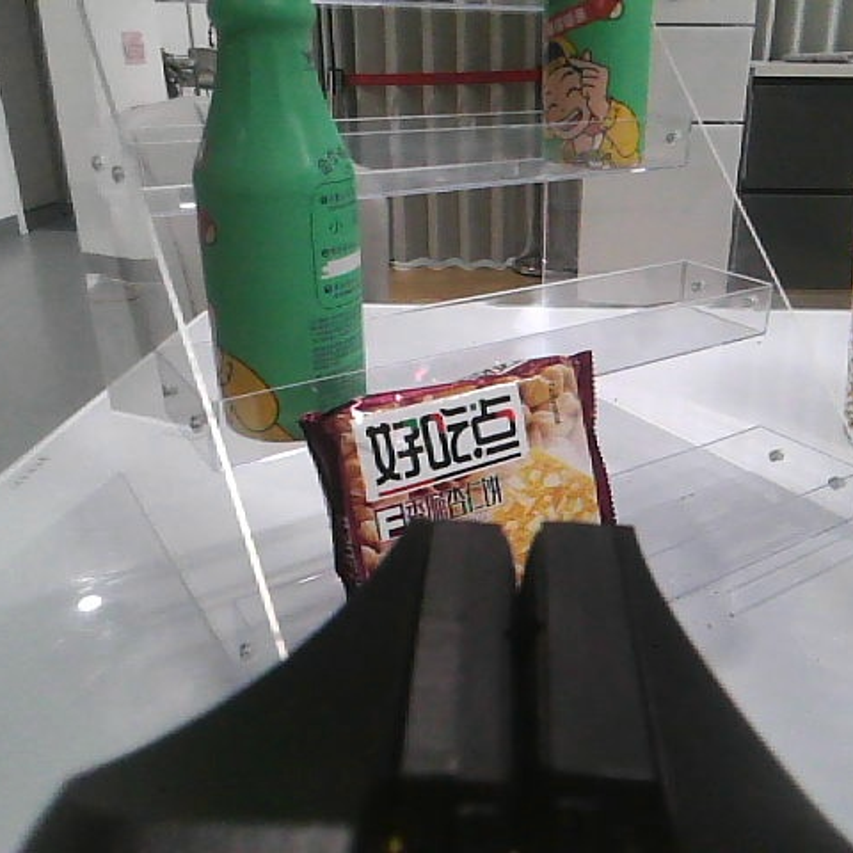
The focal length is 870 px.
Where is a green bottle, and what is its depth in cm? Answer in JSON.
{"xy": [274, 173], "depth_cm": 34.2}
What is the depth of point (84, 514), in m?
0.522
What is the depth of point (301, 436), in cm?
37.5
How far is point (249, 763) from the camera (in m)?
0.065
